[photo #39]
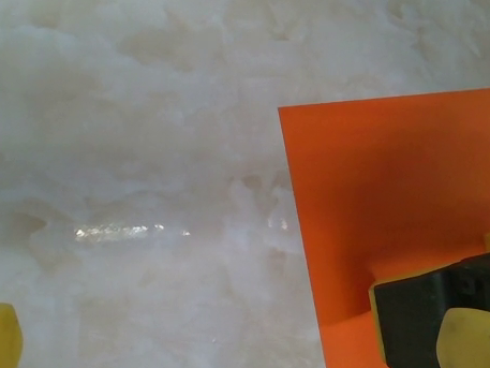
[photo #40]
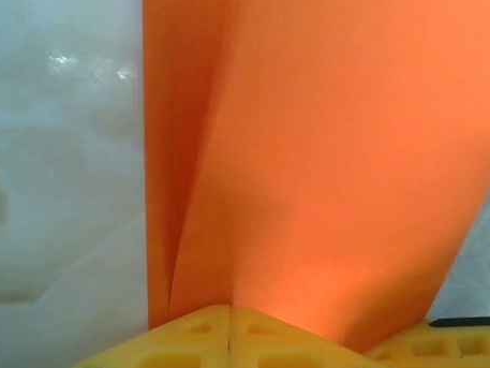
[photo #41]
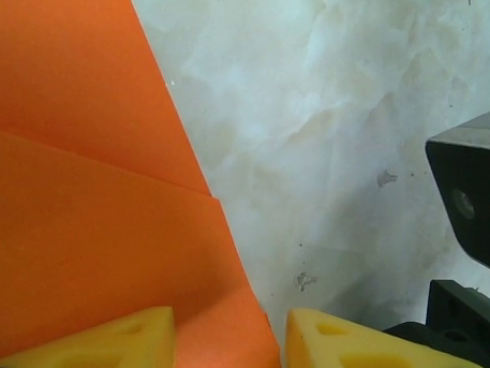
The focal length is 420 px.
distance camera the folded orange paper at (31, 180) Maybe 0.066 meters.
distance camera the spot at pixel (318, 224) The camera is 0.131 meters from the spot at pixel (318, 224).
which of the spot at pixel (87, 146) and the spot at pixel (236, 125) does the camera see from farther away Looks like the spot at pixel (236, 125).
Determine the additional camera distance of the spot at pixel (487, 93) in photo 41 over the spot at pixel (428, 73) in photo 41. It's 0.050 meters deeper.
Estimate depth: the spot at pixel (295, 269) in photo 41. The camera is 0.126 meters from the spot at pixel (295, 269) in photo 41.
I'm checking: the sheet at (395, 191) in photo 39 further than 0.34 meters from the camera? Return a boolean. false
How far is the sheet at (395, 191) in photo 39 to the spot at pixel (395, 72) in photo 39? It's about 0.069 meters.
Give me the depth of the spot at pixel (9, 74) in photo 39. I'd say 0.154 meters.
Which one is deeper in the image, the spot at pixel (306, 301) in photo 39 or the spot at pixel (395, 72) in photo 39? the spot at pixel (395, 72) in photo 39
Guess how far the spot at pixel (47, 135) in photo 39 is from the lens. Approximately 0.158 meters.
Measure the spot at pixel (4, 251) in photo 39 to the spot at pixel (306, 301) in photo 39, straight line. About 0.132 meters apart.
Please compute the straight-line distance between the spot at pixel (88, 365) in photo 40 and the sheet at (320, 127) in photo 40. I get 0.063 meters.
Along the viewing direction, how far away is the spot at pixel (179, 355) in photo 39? Its depth is about 0.174 meters.
